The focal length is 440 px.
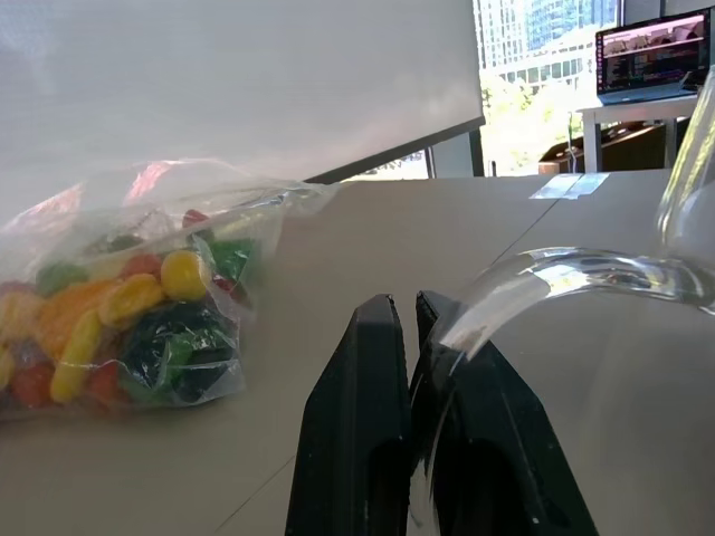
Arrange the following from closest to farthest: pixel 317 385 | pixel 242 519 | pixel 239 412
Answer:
pixel 317 385
pixel 242 519
pixel 239 412

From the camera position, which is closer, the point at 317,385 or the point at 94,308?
the point at 317,385

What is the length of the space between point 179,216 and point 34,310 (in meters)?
0.174

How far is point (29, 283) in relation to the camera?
0.932 feet

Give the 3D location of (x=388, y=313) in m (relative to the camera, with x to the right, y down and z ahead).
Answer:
(0.005, 0.008, 0.081)

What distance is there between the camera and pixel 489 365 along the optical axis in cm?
7.0

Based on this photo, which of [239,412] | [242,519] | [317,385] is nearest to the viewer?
[317,385]

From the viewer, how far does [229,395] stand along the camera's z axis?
0.775ft

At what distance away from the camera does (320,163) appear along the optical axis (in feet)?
2.831

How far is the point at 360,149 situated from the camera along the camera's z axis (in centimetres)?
91.2

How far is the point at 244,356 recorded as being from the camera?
0.271 meters

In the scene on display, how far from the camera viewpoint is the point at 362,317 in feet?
0.263

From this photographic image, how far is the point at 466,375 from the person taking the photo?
6.8cm

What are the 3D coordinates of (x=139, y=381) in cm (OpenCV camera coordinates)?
(-11.0, 5.5, 22.0)

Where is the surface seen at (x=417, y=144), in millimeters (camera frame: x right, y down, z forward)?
(135, -293, 1010)

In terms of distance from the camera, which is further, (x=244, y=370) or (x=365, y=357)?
(x=244, y=370)

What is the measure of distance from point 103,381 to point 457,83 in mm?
1044

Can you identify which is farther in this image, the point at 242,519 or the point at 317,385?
the point at 242,519

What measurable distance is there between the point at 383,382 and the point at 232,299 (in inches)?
9.15

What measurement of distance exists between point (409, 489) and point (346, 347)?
0.024 meters

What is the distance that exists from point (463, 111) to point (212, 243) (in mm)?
935

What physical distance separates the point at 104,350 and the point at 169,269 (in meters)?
0.056

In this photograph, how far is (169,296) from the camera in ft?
0.815
